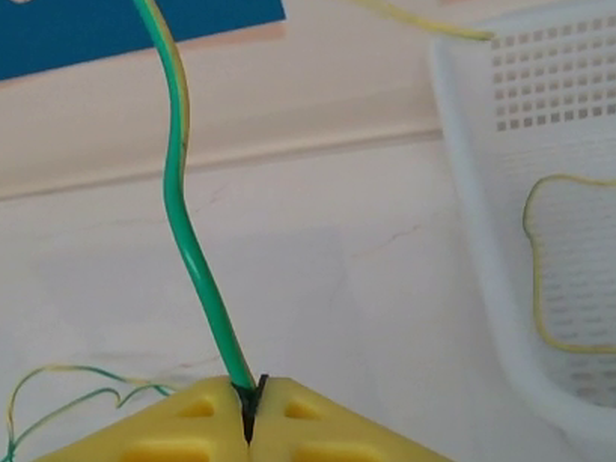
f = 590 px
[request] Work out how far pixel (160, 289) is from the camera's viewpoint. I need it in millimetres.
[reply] 481
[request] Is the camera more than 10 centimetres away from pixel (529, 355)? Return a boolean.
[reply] True
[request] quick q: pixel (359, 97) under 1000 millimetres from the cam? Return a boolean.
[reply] True
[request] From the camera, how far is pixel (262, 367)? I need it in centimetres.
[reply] 40.6
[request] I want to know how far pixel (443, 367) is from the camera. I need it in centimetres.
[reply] 38.1
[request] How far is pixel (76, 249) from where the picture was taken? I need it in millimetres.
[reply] 544
